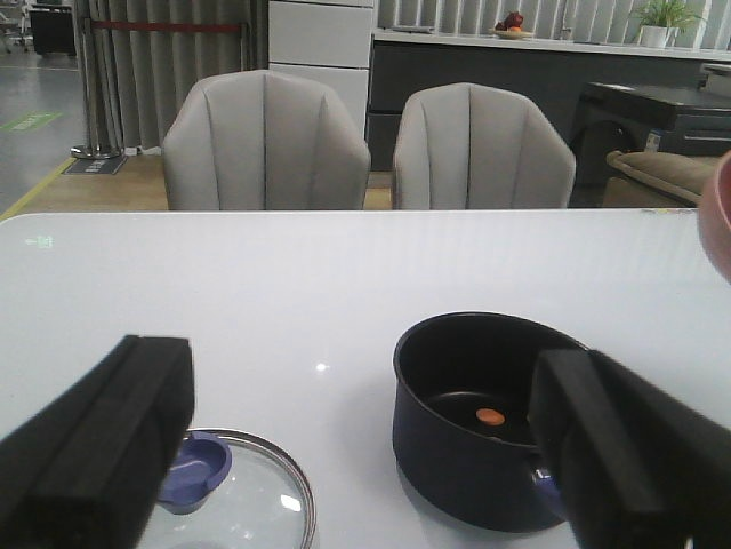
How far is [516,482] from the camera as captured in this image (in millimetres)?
370

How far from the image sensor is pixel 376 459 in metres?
0.452

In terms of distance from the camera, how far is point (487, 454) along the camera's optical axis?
36.5 cm

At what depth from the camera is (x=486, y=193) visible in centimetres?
148.3

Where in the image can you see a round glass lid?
[244, 503]

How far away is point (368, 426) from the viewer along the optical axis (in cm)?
48.7

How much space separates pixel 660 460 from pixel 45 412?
0.275 ft

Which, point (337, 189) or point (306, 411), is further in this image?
point (337, 189)

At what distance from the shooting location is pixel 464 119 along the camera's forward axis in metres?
1.461

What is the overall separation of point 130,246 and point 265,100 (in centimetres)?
71.1

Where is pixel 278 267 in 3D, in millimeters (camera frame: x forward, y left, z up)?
(766, 121, -24)

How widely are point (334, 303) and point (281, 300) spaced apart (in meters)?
0.064

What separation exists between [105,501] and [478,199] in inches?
57.88

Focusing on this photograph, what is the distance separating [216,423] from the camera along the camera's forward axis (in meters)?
0.480

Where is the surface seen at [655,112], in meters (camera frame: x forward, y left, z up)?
(2.003, -1.023, 0.483)

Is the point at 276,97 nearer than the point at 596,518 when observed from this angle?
No

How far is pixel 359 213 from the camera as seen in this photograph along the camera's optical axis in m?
0.979

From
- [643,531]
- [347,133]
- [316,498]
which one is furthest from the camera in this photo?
[347,133]
